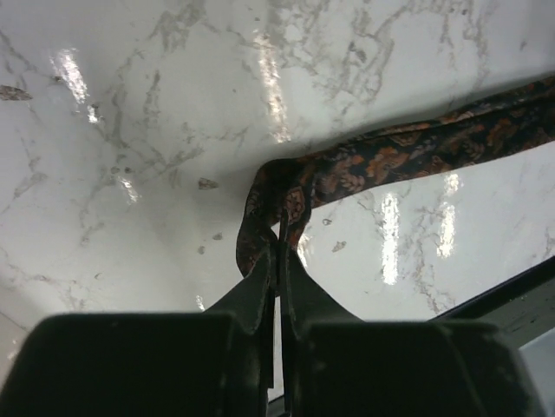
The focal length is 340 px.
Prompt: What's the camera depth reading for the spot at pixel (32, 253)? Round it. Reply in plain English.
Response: About 0.16 metres.

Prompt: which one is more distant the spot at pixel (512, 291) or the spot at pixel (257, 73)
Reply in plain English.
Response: Looks like the spot at pixel (512, 291).

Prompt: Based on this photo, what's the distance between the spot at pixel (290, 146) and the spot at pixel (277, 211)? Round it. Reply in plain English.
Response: I get 0.04 metres.

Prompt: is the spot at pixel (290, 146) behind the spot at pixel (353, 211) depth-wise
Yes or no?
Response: No

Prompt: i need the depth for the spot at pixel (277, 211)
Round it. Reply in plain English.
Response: Close to 0.18 metres.

